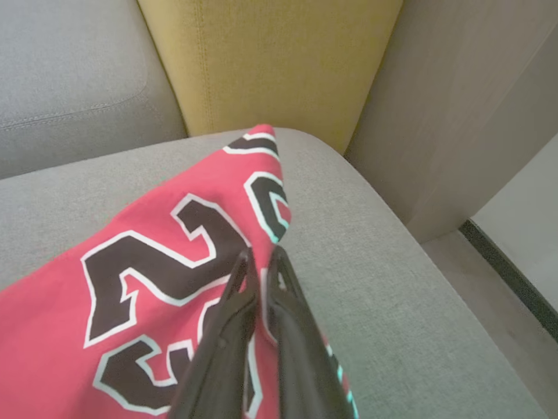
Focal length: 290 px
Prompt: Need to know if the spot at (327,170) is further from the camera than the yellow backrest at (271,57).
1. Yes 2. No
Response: 2.

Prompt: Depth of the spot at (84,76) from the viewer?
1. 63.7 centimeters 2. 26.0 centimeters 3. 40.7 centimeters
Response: 3.

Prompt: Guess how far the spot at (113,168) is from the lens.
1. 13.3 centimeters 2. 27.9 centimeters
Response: 2.

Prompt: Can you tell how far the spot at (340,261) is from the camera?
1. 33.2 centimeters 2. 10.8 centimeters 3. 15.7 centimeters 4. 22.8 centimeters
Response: 4.

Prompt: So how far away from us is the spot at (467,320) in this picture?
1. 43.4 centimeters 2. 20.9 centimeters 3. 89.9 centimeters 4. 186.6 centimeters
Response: 2.

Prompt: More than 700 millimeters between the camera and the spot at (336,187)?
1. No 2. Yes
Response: 1.

